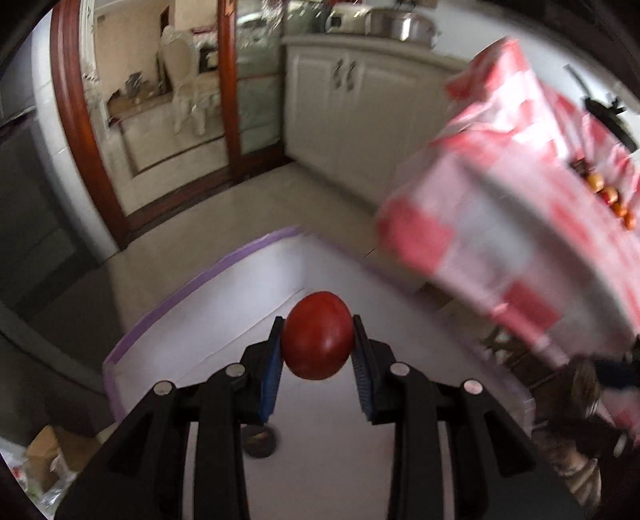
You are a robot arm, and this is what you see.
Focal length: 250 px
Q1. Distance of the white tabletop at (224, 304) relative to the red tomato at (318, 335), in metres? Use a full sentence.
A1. Between the red tomato at (318, 335) and the white tabletop at (224, 304), the distance is 0.173 m.

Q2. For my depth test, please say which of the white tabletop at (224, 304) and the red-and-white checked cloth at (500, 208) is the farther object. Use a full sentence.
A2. Between the red-and-white checked cloth at (500, 208) and the white tabletop at (224, 304), the one that lies farther from the camera is the white tabletop.

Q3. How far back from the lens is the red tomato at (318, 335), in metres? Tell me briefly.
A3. The red tomato at (318, 335) sits 0.097 m from the camera.

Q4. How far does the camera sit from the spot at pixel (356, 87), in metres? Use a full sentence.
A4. The estimated depth of the spot at pixel (356, 87) from the camera is 0.764 m.

